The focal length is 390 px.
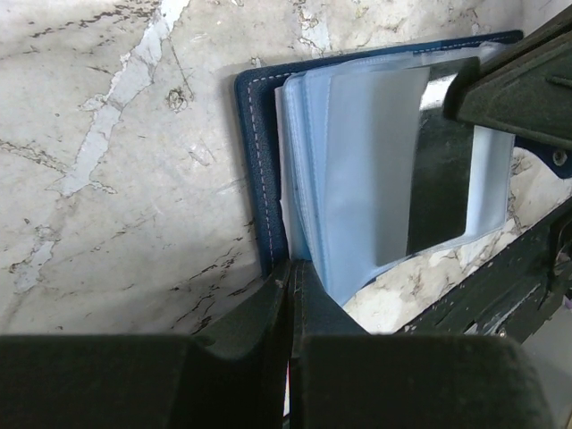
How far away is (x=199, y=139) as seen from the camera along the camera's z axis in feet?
0.400

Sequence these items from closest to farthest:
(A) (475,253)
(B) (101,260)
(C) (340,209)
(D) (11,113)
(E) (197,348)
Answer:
(E) (197,348) < (D) (11,113) < (B) (101,260) < (C) (340,209) < (A) (475,253)

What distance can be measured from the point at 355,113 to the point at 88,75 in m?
0.086

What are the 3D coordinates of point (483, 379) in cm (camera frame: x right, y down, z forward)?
(1.6, 1.3, 3.0)

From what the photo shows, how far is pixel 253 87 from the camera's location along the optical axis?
124 mm

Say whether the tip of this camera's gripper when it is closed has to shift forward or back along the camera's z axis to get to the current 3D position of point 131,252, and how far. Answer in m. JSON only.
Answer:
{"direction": "back", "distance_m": 0.030}

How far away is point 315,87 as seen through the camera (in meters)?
0.130

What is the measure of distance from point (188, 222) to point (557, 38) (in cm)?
15.2

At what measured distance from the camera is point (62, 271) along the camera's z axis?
10.9 centimetres

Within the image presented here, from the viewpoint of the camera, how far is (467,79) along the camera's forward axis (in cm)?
16.4

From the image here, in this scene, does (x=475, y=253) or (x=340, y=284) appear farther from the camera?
(x=475, y=253)

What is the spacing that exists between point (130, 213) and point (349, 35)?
0.327 ft

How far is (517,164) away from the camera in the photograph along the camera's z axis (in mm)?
251

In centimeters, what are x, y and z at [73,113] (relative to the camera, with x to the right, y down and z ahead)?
(-5.3, -2.5, 10.1)

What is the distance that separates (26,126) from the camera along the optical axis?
0.097m

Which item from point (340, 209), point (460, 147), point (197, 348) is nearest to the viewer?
point (197, 348)

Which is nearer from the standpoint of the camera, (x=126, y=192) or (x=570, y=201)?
(x=126, y=192)

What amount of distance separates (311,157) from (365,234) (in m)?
0.046

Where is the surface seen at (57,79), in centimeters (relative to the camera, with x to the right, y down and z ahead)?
(-5.5, -3.3, 9.8)

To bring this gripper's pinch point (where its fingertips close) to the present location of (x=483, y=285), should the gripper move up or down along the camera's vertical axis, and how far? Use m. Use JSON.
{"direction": "down", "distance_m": 0.031}

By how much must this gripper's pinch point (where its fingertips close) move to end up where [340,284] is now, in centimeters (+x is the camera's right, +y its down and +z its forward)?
(2.0, 0.9, 1.2)

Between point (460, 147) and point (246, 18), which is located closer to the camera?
point (246, 18)

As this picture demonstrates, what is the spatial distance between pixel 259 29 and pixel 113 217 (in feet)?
0.238

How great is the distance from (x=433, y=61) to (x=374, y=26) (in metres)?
0.029

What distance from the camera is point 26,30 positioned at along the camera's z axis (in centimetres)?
9.2

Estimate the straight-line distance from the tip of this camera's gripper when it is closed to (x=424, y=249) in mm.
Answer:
81

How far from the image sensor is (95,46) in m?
0.100
